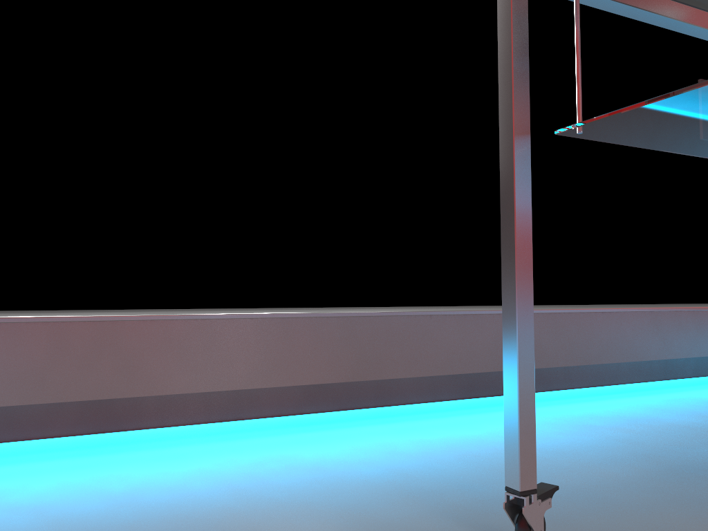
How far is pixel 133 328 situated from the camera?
3.77 feet

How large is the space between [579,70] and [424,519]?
584 millimetres

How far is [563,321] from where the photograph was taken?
1635mm

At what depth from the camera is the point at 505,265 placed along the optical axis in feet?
2.25

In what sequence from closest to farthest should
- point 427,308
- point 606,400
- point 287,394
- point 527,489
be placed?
1. point 527,489
2. point 287,394
3. point 606,400
4. point 427,308

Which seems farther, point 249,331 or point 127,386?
point 249,331

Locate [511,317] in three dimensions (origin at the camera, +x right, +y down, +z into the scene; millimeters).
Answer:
(173, 56, 672)

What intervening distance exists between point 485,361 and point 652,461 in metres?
0.50

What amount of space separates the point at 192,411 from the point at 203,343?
0.86 ft

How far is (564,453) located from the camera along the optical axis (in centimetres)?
112

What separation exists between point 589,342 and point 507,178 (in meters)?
1.14

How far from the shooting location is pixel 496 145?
2592mm

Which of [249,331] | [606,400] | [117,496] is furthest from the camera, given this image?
[606,400]

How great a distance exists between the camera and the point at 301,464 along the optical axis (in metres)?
1.05

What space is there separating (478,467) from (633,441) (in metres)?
0.39

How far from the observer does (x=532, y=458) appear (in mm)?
665

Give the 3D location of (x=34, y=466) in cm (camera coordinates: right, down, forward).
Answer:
(-54, 34, 104)

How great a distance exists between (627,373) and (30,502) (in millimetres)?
1785

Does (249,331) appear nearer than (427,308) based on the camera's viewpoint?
Yes

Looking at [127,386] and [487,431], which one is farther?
[487,431]

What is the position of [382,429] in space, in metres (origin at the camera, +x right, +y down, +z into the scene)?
(0.06, 0.35, 1.33)

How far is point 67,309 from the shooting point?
1824 mm

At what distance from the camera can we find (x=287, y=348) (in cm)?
128
